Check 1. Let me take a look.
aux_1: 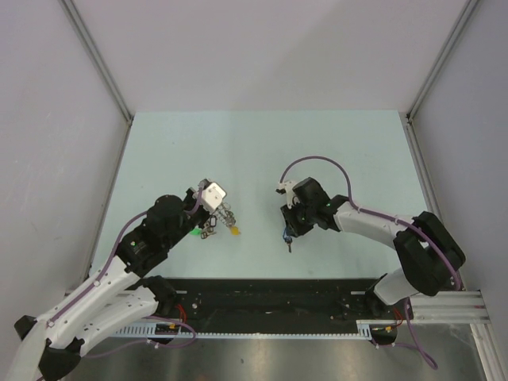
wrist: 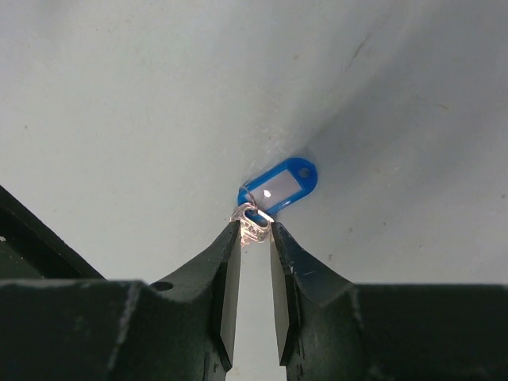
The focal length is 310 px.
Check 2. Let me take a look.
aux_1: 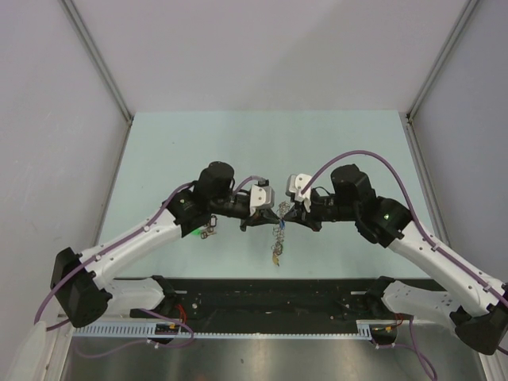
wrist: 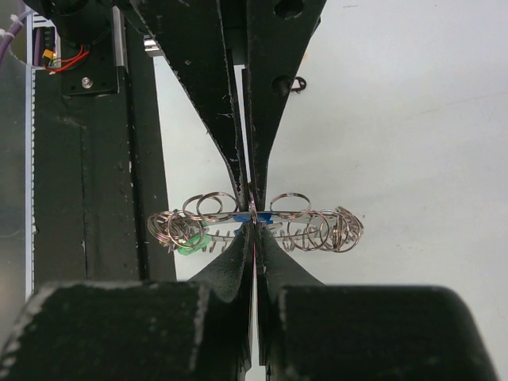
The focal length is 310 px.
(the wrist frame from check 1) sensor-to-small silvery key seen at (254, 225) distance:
18.1 centimetres
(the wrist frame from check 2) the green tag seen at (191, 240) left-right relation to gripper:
left
